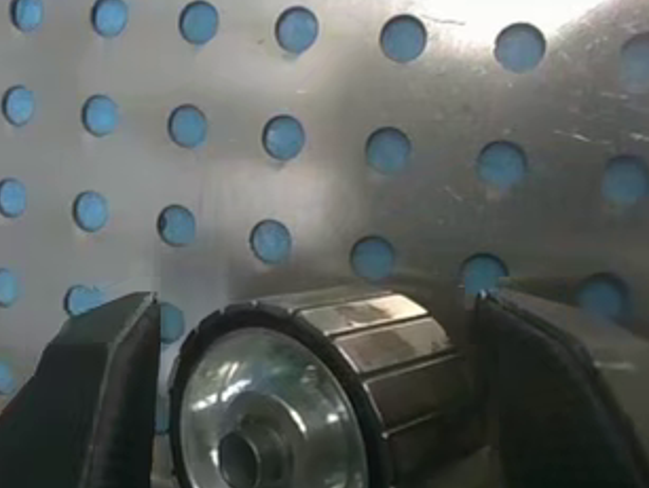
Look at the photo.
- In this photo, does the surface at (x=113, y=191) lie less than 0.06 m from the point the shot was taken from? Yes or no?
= no
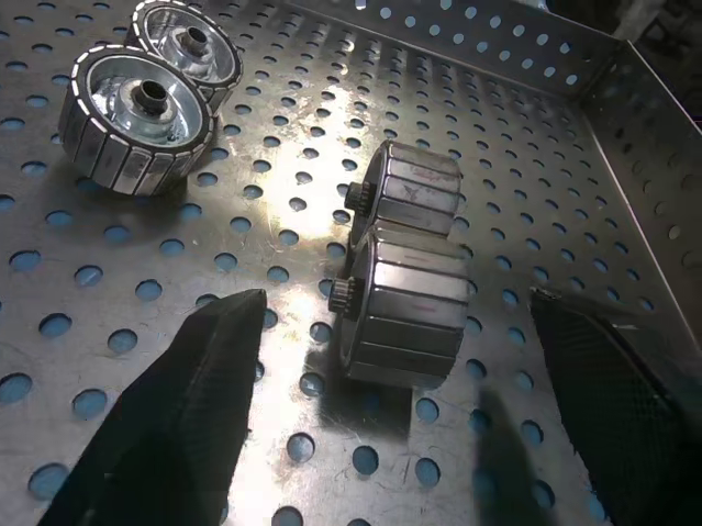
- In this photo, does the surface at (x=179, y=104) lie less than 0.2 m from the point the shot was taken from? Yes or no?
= yes
